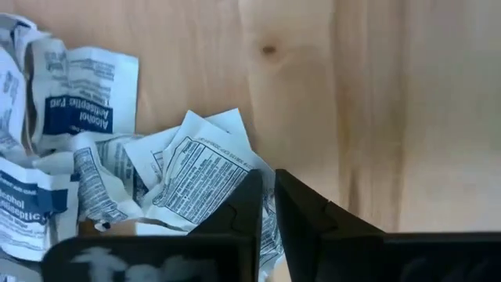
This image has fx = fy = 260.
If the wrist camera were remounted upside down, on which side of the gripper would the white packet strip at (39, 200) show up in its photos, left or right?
Right.

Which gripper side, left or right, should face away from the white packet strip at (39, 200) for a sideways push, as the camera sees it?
Right.

